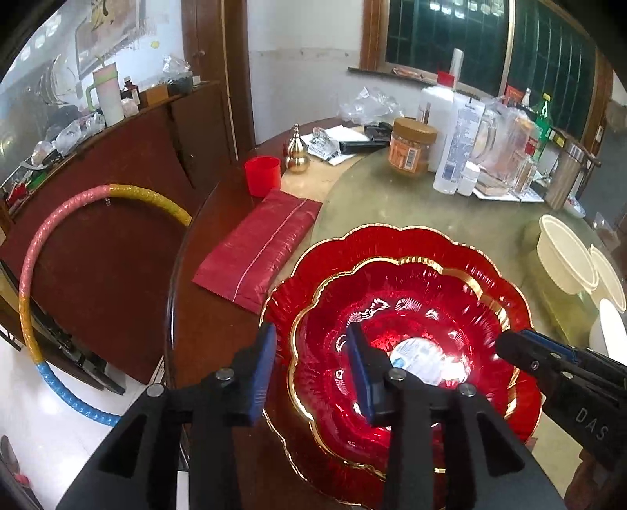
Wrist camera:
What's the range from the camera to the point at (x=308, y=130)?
around 52.5 cm
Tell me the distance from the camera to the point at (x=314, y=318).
around 15.8 cm
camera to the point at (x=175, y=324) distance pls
around 20.8 cm
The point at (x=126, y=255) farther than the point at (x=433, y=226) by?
around 39.1 cm
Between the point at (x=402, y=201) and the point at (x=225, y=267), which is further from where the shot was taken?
the point at (x=402, y=201)
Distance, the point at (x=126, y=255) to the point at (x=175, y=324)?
around 73.6 cm
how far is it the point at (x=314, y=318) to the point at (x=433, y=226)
around 24.1 cm
